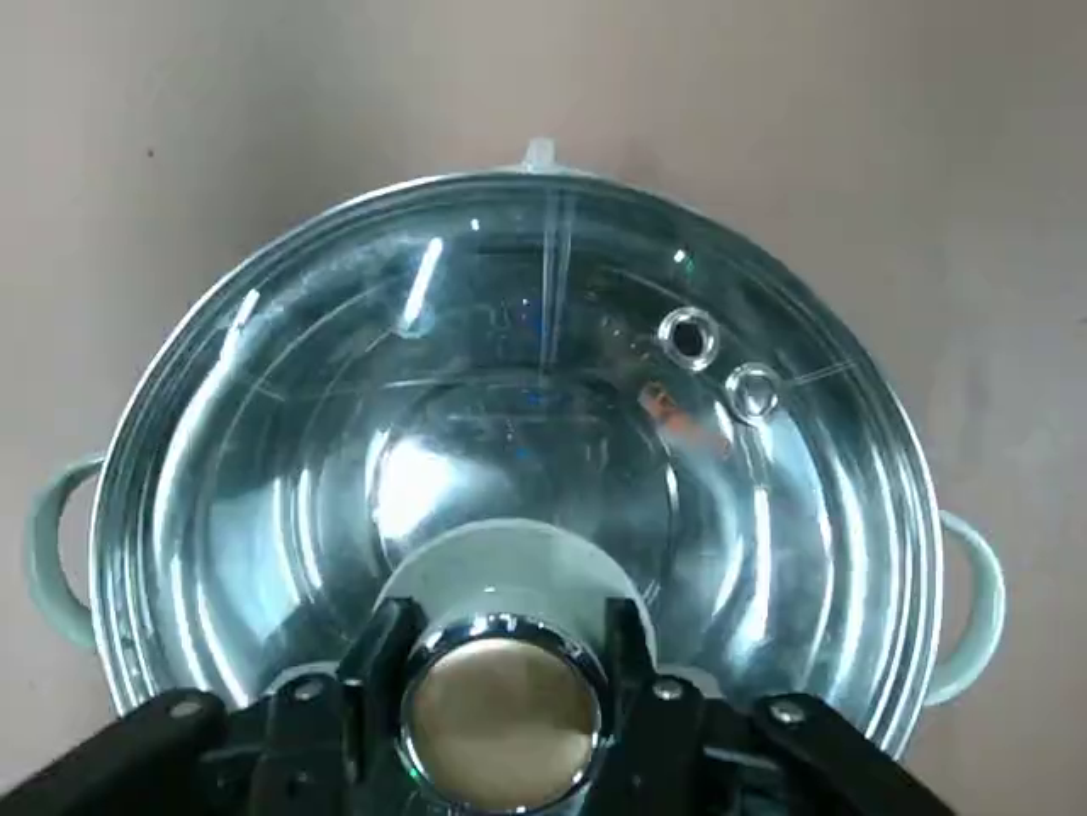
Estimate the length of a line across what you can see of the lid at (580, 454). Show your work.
True span: about 20.8 cm
Endpoints: (119, 429), (926, 474)
Span in pixels = sqrt((926 - 119)^2 + (474 - 429)^2) = 808 px
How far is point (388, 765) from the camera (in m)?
0.13
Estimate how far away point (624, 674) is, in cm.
11.6
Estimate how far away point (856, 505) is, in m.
0.18
